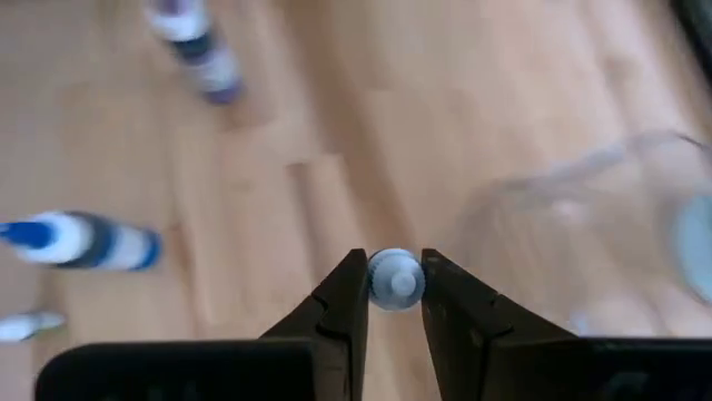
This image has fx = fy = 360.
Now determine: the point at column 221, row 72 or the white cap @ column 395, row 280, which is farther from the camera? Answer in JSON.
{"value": "point at column 221, row 72"}
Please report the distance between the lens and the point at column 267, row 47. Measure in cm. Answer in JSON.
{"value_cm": 32.4}
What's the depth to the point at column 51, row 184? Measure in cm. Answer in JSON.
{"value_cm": 28.7}
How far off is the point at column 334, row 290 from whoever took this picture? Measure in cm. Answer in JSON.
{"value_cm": 7.7}
